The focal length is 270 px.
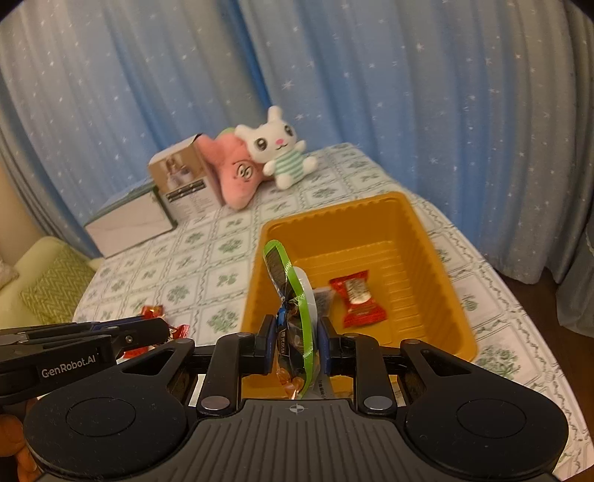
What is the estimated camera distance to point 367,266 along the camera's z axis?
1.253 feet

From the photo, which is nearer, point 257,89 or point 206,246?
point 206,246

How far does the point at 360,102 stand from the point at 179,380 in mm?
875

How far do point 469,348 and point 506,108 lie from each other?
0.93 metres

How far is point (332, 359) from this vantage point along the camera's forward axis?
9.2 cm

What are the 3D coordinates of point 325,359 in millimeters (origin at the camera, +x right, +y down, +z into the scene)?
(11, 37, 95)

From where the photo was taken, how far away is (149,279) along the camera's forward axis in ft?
1.76

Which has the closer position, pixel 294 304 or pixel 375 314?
pixel 294 304

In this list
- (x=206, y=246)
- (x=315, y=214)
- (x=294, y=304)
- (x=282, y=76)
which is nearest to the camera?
(x=294, y=304)

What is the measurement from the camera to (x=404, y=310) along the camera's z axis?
1.019 feet

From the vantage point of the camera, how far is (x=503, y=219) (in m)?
0.93

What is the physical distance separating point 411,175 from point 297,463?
3.214ft

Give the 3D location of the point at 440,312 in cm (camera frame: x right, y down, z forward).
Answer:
(14.0, 5.4, 23.9)

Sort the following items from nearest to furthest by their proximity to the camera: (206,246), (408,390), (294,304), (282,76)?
1. (408,390)
2. (294,304)
3. (206,246)
4. (282,76)

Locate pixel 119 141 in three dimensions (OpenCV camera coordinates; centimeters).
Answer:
(-68.3, -44.7, 85.3)

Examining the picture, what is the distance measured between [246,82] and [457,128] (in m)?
0.66

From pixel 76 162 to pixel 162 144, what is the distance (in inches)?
20.95

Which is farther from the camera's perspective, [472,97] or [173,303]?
[472,97]

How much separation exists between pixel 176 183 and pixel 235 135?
18.9 centimetres

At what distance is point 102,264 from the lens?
0.69 metres

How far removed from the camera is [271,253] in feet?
0.49

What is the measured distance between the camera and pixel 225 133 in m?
0.64

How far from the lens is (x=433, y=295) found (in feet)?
0.85
